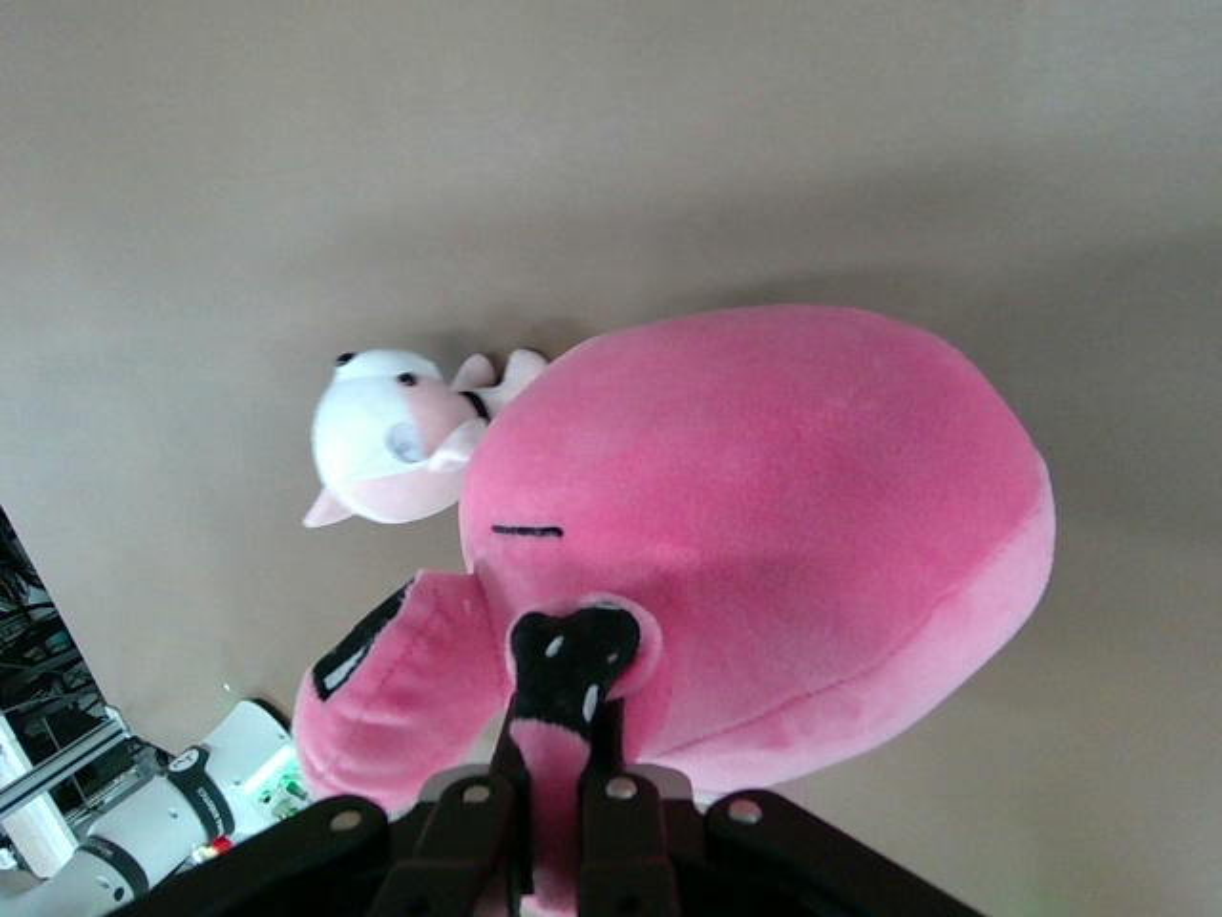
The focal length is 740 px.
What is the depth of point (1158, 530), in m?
0.383
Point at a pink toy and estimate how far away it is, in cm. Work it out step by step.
Pixel: (808, 501)
Edge pixels: (304, 768), (1001, 402)
Size in the image = √((1001 − 304)² + (768 − 402)²) = 787 px
True size ≈ 19.4 cm
Depth = focal length × true size / size in the image = 740 × 19.4 / 787 = 18.2 cm
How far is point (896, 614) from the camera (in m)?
0.164
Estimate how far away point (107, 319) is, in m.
0.874
